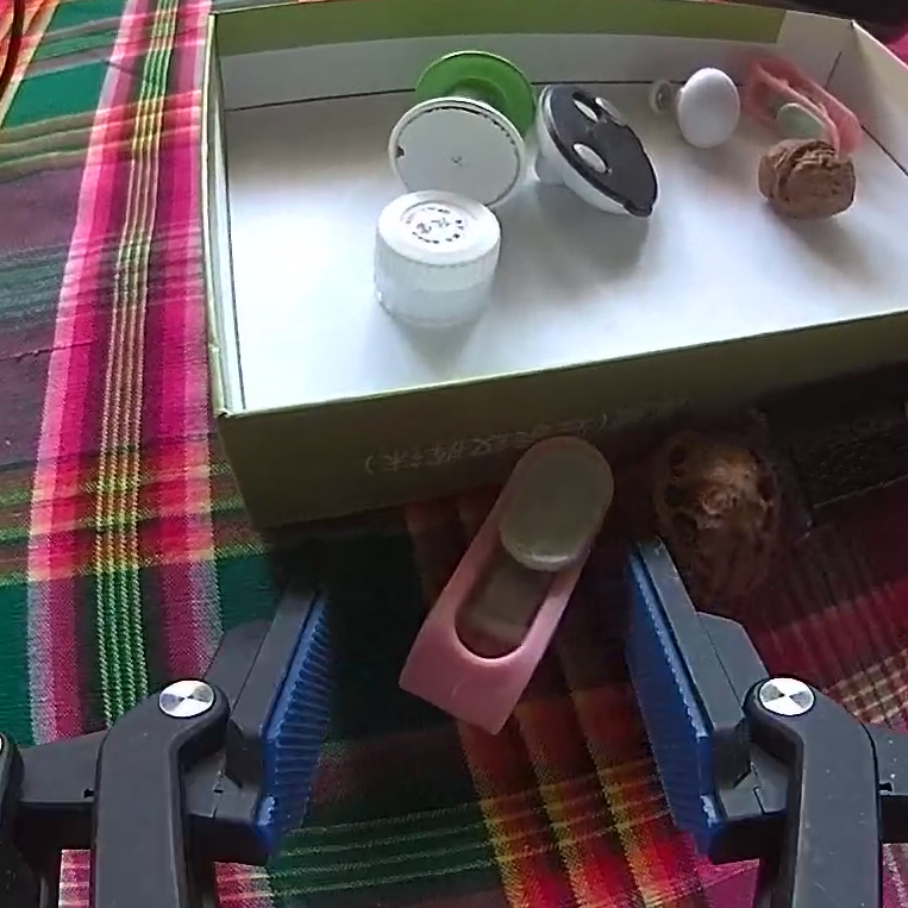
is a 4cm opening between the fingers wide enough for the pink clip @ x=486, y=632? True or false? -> true
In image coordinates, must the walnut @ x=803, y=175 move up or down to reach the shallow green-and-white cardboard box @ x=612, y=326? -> down
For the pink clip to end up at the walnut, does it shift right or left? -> right
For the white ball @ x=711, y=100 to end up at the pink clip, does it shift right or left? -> left
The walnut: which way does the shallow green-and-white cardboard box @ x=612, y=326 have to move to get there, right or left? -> right
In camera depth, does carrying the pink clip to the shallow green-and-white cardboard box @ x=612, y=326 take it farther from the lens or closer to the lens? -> farther
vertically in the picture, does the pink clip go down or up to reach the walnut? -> up
